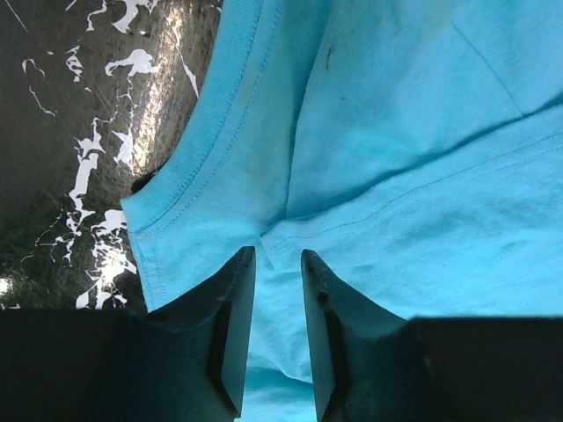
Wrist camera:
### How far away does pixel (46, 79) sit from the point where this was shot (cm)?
14.1cm

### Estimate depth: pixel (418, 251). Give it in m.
0.186m

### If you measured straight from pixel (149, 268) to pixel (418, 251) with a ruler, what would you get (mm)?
146mm

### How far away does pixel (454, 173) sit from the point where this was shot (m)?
0.168m

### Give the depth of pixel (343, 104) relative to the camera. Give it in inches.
5.8in

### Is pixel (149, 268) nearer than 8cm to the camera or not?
No

